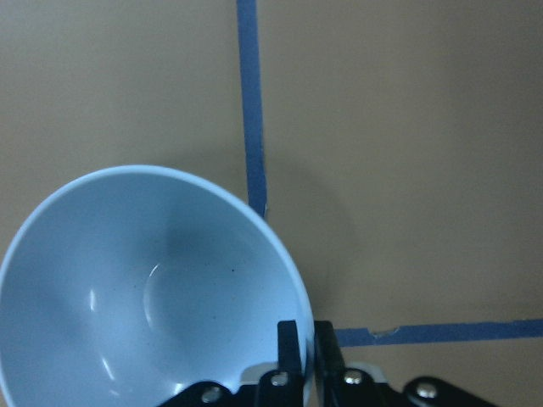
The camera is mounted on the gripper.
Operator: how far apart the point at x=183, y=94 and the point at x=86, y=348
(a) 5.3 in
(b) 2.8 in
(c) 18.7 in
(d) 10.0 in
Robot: a
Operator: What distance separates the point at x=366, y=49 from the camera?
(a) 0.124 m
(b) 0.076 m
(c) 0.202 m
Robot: c
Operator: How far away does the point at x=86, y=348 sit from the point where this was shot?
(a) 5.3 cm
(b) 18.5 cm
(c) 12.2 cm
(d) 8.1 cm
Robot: b
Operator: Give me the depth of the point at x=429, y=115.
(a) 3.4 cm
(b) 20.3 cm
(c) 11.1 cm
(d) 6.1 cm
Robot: b
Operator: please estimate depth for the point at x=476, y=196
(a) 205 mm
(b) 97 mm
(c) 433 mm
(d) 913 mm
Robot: a
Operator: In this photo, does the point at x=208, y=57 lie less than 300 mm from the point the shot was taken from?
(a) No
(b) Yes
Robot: b
